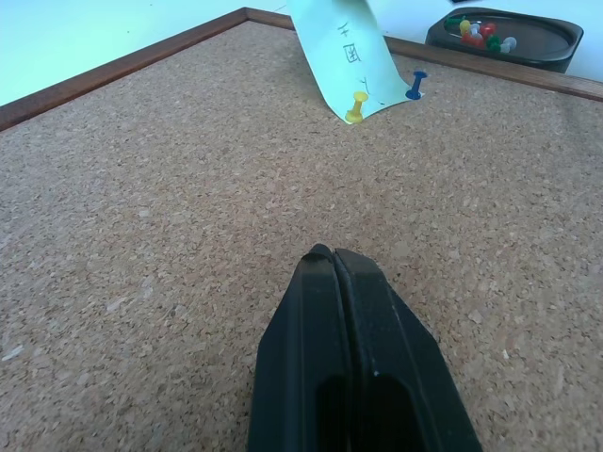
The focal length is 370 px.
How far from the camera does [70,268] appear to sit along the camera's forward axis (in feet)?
0.366

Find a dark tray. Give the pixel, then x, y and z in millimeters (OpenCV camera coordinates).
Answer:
[551,59], at (147, -101, 217)

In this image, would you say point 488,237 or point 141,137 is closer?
point 488,237

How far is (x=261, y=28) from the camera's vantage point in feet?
0.842

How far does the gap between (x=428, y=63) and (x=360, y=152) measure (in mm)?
102

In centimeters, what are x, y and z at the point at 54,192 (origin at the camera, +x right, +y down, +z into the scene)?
(-9.3, -1.4, 13.6)

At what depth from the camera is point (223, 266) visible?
0.112 metres

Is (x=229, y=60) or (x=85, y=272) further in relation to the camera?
(x=229, y=60)

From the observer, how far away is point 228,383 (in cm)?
8.8

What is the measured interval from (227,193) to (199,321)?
5.2cm

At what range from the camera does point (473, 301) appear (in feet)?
0.341

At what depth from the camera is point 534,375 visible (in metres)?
0.090

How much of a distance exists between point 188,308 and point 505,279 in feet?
0.303

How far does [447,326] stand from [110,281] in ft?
0.316

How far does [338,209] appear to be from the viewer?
5.10 inches

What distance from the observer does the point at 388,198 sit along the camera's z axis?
5.26 inches

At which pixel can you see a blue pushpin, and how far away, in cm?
(416,88), 18.4 cm

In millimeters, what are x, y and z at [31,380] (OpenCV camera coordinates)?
(-66, 37, 88)

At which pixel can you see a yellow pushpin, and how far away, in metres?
[357,104], 0.175 metres
